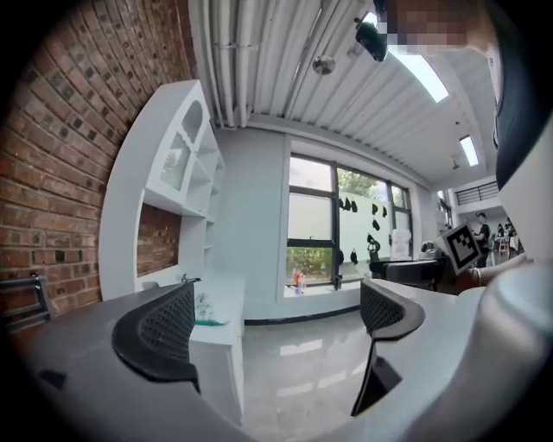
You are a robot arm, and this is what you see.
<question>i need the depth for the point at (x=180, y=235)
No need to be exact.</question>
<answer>3 feet</answer>
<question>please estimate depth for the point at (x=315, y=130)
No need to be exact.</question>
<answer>6 feet</answer>
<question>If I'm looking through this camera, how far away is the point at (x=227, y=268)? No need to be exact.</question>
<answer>5 feet</answer>
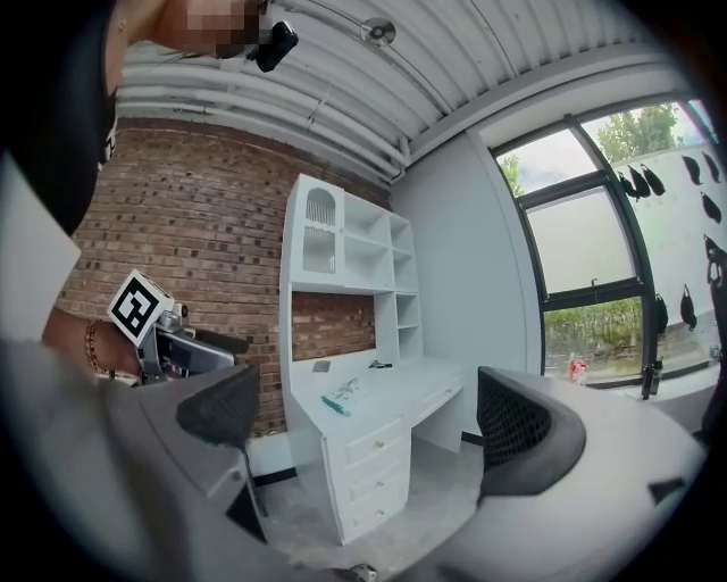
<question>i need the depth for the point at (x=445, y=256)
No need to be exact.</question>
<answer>4 feet</answer>
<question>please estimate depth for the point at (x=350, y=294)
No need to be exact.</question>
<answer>4 feet</answer>
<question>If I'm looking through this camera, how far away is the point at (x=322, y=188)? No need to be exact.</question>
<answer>3 feet</answer>
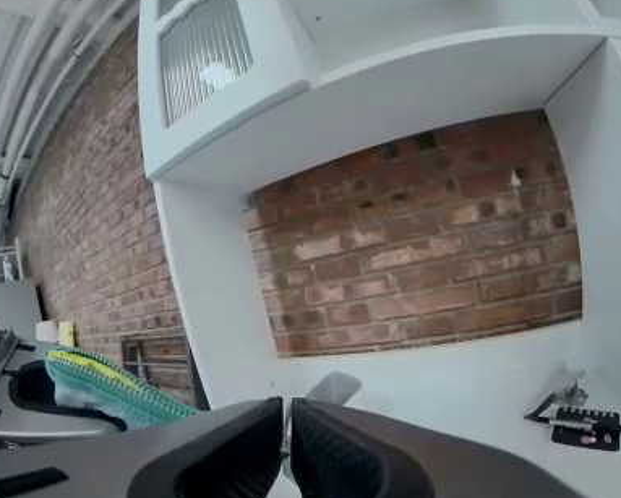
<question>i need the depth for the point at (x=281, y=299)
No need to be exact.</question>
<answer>2 feet</answer>
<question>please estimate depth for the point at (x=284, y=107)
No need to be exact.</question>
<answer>1 foot</answer>
